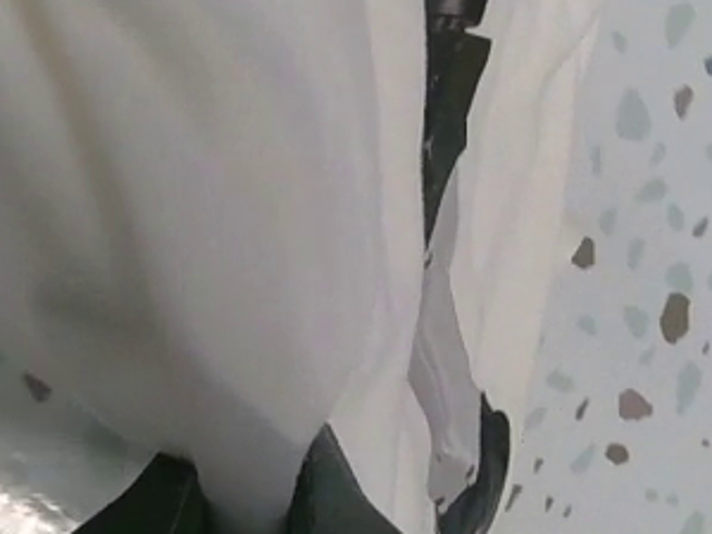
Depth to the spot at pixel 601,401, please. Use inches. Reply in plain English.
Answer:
Estimated at 14.2 in.
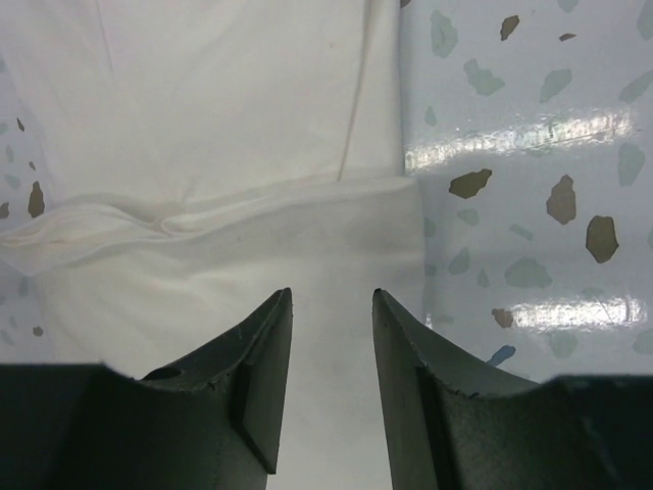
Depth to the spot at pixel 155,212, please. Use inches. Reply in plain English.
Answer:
Estimated at 9.4 in.
